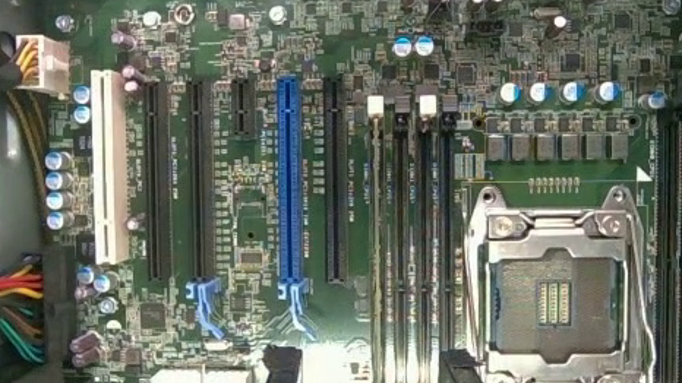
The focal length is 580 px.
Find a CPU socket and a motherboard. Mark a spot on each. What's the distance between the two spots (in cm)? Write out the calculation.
CPU socket: pixel (558, 329), depth ≈ 25.3 cm
Motherboard: pixel (375, 174), depth ≈ 25.7 cm
Difference in the image plane ≈ 10.6 cm
Depth difference = 25.7 - 25.3 = 0.4 cm
Distance = sqrt(difference in the image plane^2 + depth difference^2) = sqrt(10.6^2 + 0.4^2) = 10.6 cm
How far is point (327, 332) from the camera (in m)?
0.26
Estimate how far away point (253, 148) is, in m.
0.26
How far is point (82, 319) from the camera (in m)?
0.27
